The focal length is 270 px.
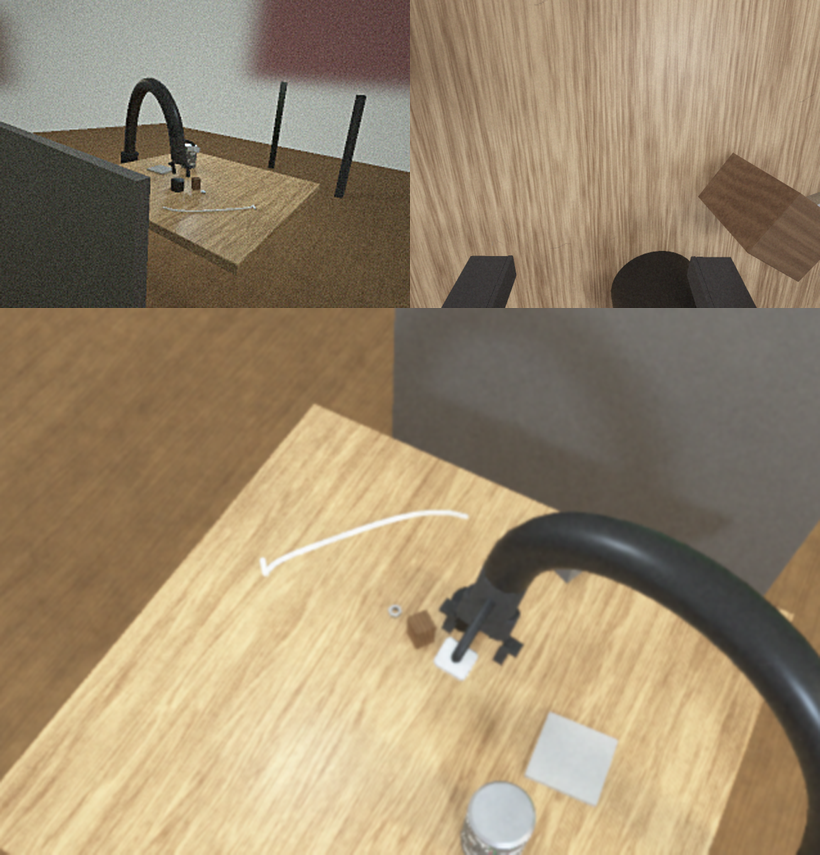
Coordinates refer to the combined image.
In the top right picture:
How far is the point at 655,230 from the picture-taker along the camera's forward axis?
142mm

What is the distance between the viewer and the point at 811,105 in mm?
131

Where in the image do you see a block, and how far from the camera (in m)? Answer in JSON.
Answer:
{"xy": [765, 216], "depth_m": 0.100}

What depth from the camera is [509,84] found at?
0.110 metres

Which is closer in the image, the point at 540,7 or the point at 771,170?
the point at 540,7

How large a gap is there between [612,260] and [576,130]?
0.073 metres

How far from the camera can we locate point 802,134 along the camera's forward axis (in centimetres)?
13.5

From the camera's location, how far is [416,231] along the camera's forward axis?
0.410ft

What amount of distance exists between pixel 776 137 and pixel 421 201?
16.8cm

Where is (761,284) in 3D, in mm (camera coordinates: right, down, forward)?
(89, 79, 166)

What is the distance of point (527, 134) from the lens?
0.385 ft

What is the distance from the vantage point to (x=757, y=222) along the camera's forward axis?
101mm

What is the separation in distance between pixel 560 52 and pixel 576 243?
0.090 metres

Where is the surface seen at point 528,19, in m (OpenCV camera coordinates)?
(-0.033, -0.051, 0.103)

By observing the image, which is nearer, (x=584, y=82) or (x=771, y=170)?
(x=584, y=82)

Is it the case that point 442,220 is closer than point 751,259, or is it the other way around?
point 442,220

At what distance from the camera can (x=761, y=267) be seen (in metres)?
0.161

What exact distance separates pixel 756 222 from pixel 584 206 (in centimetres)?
7.4
